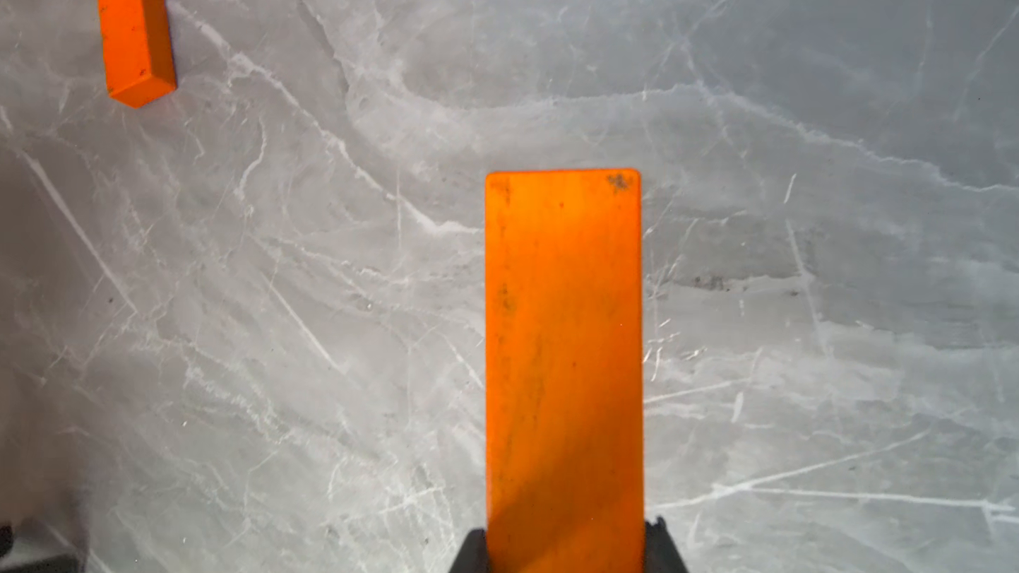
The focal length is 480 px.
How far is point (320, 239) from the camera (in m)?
0.234
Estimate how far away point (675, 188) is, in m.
0.199
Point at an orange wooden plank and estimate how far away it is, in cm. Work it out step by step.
Position in the image: (565, 218)
Edge pixels: (487, 434), (642, 433)
Size in pixels = √((642 − 487)² + (434 − 433)²) = 155 px
Physical size ≈ 2.8 cm
Depth = focal length × physical size ÷ size in pixels = 480 × 2.8 ÷ 155 = 8.7 cm
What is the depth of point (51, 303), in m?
0.266
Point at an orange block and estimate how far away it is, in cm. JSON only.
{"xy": [136, 42], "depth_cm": 25.3}
